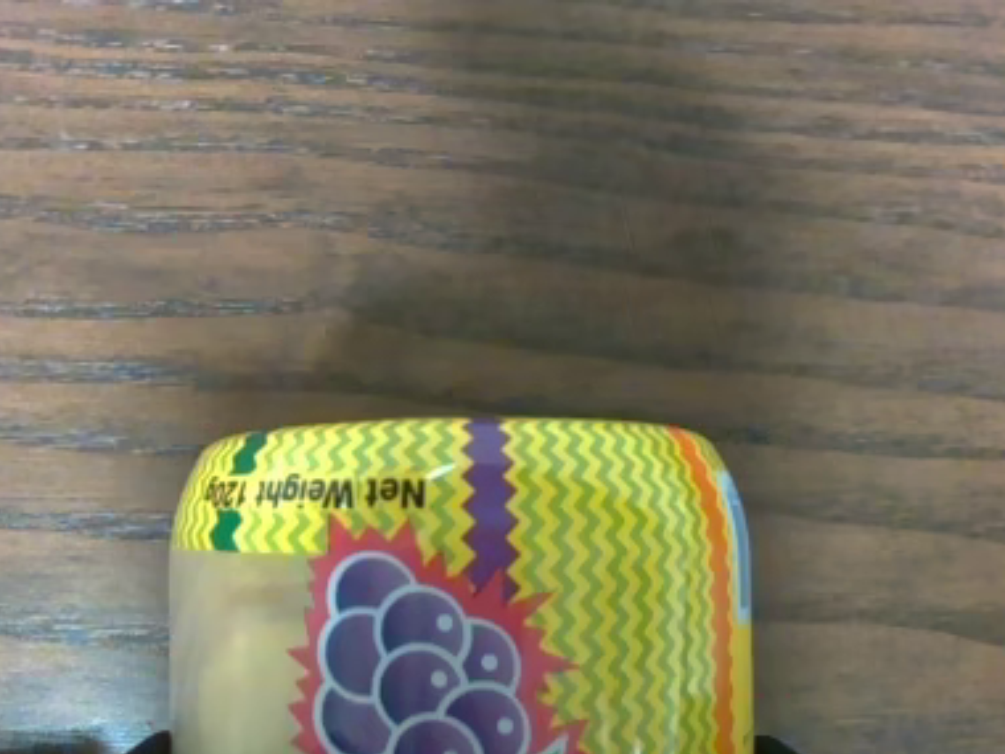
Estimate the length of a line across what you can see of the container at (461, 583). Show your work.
Actual span ~ 5.0 cm
Edge pixels: (171, 689), (751, 682)
Span in pixels = sqrt((751 - 171)**2 + (689 - 682)**2) = 580 px
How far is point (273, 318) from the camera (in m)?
0.120
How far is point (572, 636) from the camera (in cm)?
6.6
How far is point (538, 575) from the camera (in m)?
0.066
